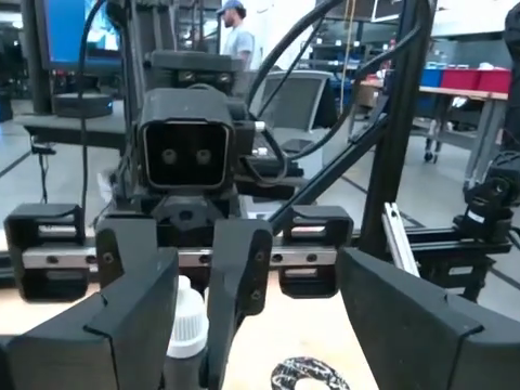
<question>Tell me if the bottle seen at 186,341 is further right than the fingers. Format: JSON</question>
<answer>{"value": false}</answer>
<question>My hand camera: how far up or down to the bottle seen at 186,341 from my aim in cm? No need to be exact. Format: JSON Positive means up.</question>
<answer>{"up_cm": -3}</answer>
